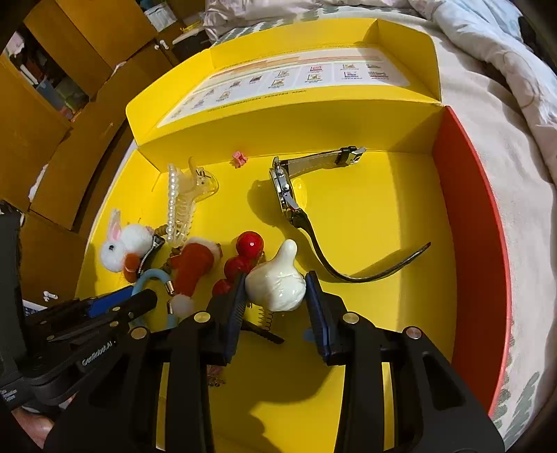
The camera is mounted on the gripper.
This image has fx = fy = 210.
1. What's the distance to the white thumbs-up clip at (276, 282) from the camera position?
Roughly 10.2 cm from the viewpoint.
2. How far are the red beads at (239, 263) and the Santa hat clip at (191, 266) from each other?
About 3.3 cm apart.
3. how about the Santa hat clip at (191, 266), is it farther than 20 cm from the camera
no
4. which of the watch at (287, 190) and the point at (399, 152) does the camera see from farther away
The point at (399, 152) sits farther back.
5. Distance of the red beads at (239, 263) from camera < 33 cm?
yes
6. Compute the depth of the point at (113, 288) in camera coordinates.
Close to 19.0 cm.
